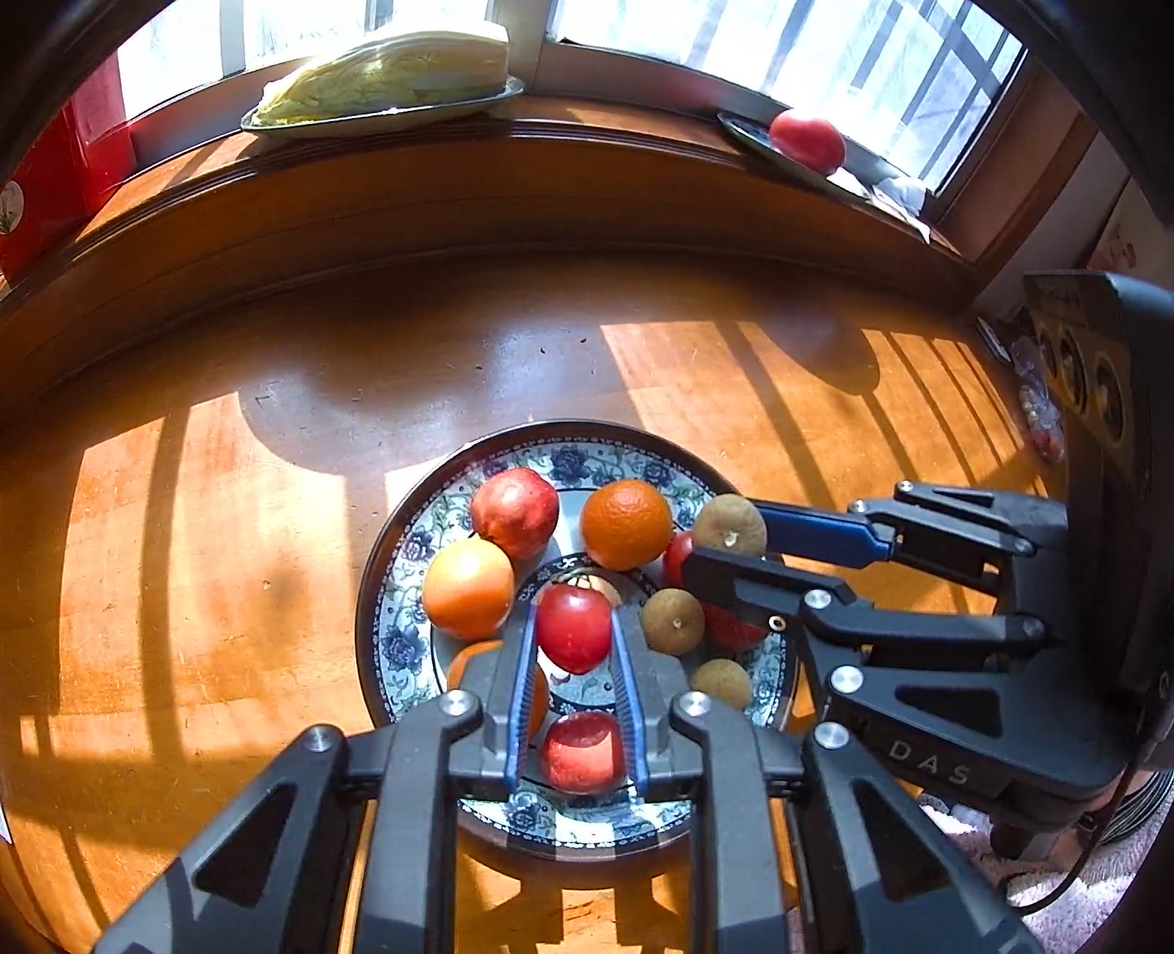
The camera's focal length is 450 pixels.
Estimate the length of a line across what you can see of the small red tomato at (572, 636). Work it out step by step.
Physical size ≈ 2.4 cm
Endpoints: (571, 673), (575, 586)
Size in the image = √((575 - 571)² + (673 - 586)²) = 87 px
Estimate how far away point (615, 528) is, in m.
0.162
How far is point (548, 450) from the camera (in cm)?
19.3
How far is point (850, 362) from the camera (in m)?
0.307
